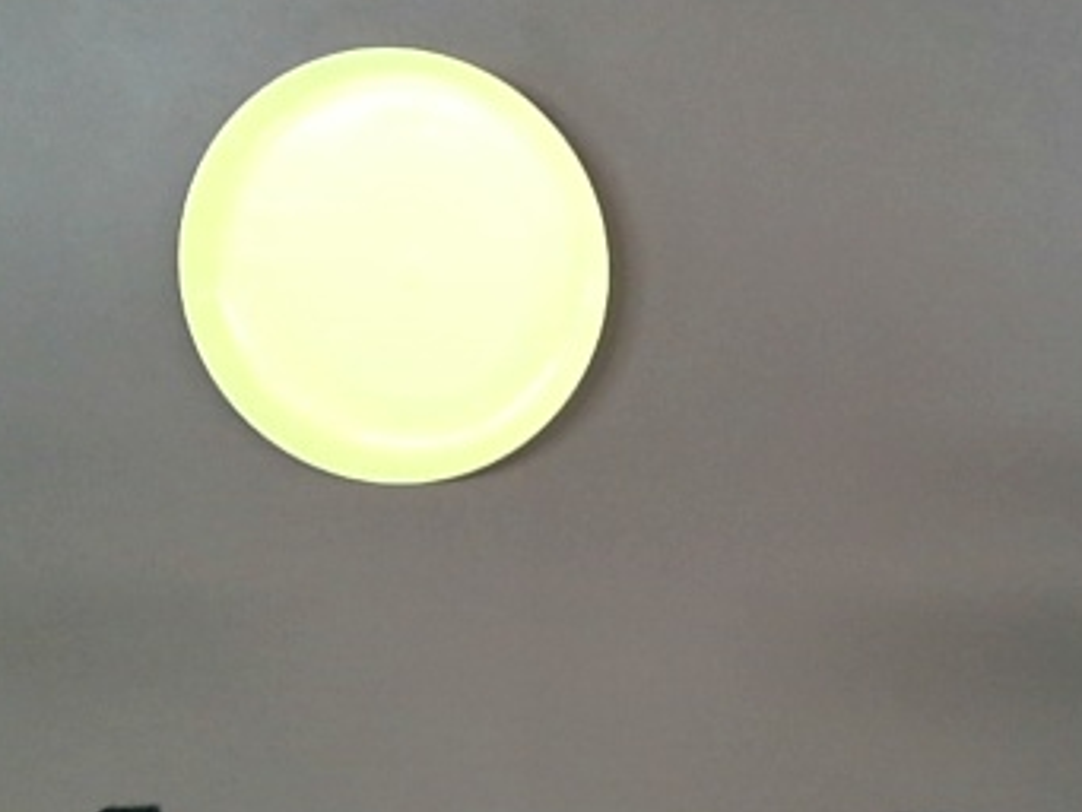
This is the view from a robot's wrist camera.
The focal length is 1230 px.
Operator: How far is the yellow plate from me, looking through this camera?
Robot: 53.3cm, roughly.
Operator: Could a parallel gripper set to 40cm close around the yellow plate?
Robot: yes
